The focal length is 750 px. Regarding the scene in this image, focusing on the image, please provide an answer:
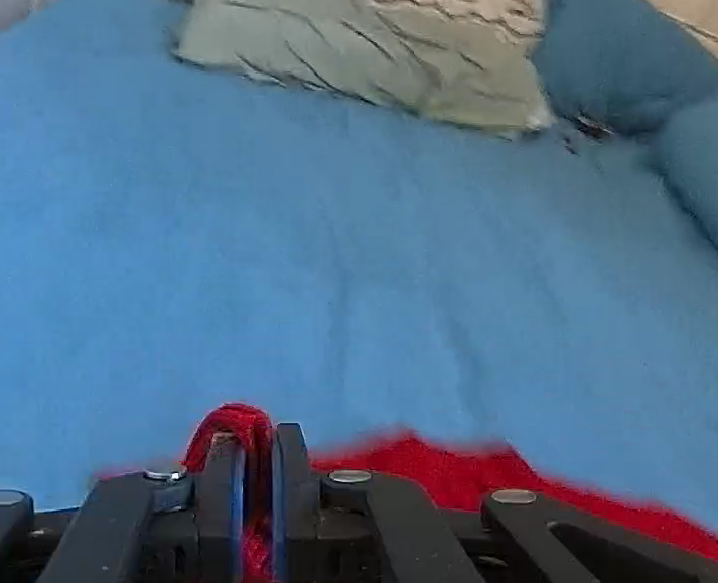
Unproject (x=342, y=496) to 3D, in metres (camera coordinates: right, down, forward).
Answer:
(-0.002, 0.031, 0.110)

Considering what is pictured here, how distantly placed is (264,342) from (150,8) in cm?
106.4

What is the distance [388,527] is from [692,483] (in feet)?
1.958

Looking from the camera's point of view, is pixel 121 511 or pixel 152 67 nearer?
pixel 121 511

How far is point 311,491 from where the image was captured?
0.372ft

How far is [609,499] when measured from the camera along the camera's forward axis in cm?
54.3

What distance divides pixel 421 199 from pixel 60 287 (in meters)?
0.511

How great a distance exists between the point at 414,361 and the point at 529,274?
0.881 feet

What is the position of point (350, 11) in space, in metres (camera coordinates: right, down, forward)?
(-0.006, -0.513, 1.322)

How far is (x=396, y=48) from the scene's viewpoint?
1.273m

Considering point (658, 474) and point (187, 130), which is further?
point (187, 130)

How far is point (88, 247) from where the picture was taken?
635mm

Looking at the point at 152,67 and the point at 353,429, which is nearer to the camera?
the point at 353,429

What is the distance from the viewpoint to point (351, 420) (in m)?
0.549

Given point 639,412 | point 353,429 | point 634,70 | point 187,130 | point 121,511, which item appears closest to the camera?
point 121,511

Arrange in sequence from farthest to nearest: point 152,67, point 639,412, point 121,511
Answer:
point 152,67, point 639,412, point 121,511

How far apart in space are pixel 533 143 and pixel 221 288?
0.844 m

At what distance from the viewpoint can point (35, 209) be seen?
0.658 metres

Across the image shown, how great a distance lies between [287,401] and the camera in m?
0.547

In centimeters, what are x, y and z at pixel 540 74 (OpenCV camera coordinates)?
(39.7, -46.1, 154.4)

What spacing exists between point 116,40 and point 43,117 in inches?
15.74

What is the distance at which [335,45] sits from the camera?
124.6cm

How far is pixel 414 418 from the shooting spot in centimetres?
57.2
